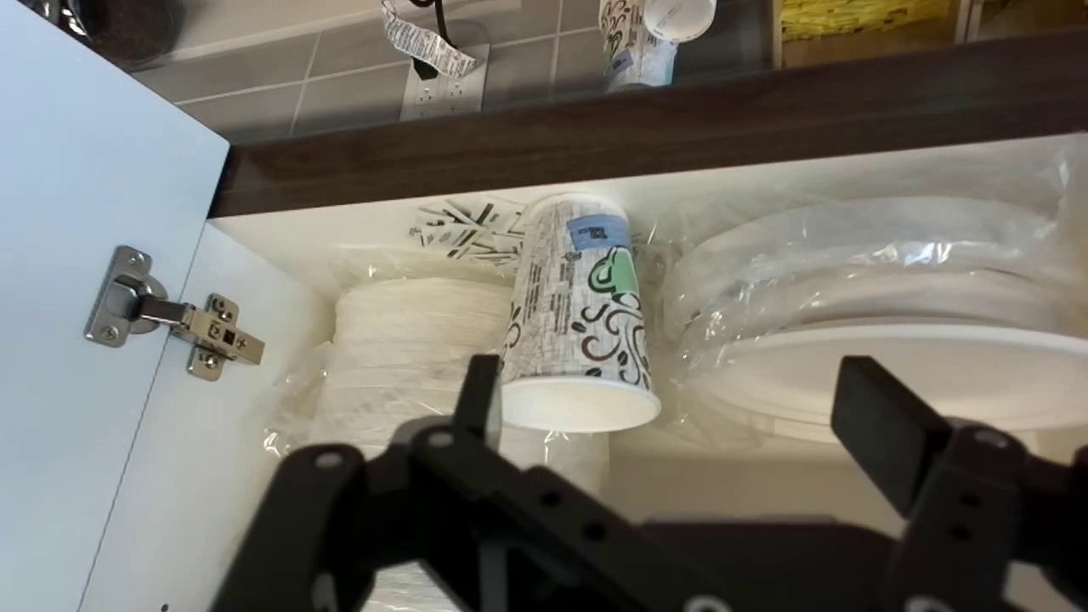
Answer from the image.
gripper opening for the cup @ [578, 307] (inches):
2.6
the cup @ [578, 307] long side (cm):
12.8
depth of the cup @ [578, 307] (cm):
30.3
